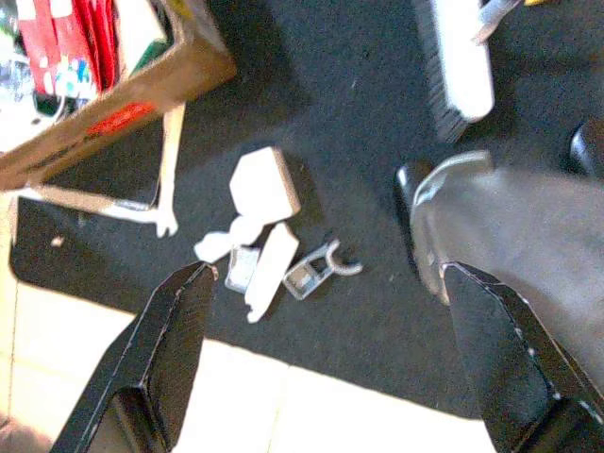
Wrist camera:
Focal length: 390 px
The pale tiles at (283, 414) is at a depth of 0.703 m.
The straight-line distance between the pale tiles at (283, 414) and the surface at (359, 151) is 0.494 m.
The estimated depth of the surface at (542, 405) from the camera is 0.067 m.
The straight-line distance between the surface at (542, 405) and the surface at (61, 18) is 0.632 m.
